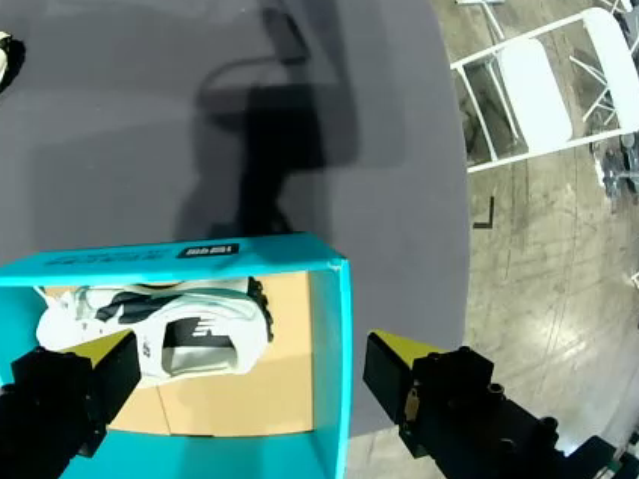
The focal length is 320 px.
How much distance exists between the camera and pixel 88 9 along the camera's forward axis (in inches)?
10.38

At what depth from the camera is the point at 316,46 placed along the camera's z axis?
345 mm

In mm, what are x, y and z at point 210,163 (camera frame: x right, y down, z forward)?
(-121, -85, 338)

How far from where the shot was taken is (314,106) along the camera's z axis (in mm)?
355

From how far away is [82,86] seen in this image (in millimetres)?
284

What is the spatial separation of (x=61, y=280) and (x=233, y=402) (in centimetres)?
28.3

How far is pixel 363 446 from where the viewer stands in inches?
54.98

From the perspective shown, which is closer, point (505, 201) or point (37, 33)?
point (37, 33)

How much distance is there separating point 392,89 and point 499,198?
1.276 m

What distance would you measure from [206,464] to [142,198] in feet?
1.174

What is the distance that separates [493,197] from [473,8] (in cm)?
99.7

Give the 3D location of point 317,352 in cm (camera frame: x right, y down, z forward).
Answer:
(0.2, 13.4, 36.4)

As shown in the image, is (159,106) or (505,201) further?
(505,201)

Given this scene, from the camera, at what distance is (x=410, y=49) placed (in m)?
0.372

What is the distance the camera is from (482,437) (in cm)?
5.3

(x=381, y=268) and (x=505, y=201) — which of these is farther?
(x=505, y=201)

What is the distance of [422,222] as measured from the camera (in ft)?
1.334

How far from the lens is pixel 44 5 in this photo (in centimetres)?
23.9

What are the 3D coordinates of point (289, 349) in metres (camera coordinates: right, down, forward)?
(-0.034, 0.140, 0.387)

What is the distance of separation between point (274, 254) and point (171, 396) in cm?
27.7

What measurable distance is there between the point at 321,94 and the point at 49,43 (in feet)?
1.290
